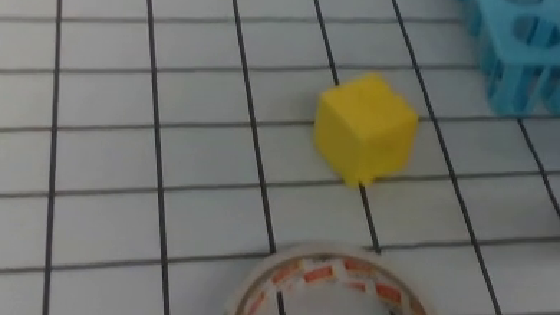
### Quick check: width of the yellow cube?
5.4 cm

